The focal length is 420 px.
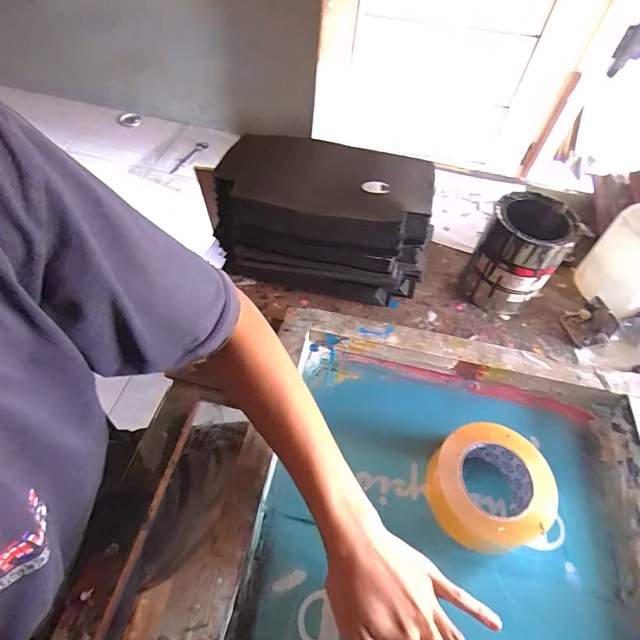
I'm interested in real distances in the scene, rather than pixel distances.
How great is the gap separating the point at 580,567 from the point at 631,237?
1.363 ft

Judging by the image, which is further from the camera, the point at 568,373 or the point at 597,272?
the point at 597,272

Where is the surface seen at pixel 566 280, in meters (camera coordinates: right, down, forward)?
(0.400, -0.065, 0.685)

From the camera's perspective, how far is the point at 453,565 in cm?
43.0

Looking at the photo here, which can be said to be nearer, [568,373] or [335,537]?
[335,537]

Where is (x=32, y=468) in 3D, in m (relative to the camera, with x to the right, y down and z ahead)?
(-0.182, 0.094, 0.268)

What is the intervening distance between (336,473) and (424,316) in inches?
12.24

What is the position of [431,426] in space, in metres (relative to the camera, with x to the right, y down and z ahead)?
(0.136, 0.130, 0.517)

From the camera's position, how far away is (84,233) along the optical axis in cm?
24.8

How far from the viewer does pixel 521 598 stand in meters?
0.42

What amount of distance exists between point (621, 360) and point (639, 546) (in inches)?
9.49

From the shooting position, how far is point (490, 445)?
475mm

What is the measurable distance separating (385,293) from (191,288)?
1.069 ft

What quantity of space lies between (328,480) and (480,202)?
0.62 metres

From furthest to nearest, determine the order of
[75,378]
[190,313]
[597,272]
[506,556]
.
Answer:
[597,272] → [506,556] → [190,313] → [75,378]

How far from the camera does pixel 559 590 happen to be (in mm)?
426

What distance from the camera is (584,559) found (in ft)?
1.46

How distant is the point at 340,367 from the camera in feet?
1.84

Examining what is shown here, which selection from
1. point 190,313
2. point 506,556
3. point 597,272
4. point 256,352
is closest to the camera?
point 190,313

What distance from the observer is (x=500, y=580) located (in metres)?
0.43

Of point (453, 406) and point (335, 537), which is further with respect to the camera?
point (453, 406)

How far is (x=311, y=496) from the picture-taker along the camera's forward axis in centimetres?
37.9

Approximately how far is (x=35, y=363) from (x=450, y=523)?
41.8 cm
